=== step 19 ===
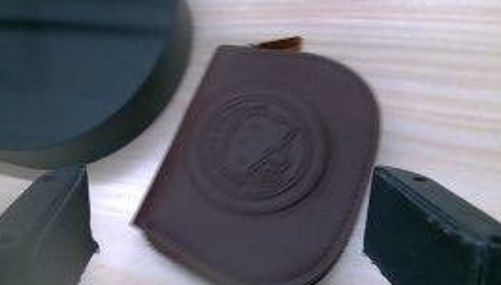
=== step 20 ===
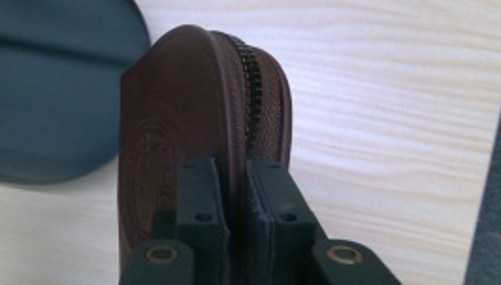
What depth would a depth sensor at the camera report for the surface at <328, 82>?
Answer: 0.303m
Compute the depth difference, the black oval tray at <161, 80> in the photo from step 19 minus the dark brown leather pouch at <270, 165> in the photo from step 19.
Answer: 0.031m
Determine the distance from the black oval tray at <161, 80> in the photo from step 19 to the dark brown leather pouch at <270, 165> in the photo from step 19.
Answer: 0.073m
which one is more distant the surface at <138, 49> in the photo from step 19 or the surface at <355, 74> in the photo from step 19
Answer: the surface at <138, 49> in the photo from step 19
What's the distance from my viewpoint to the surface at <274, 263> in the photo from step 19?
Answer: 0.156m
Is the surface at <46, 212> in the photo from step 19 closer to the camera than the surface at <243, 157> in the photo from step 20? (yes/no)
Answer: yes
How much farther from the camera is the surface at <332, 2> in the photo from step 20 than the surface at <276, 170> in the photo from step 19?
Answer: 0.136m
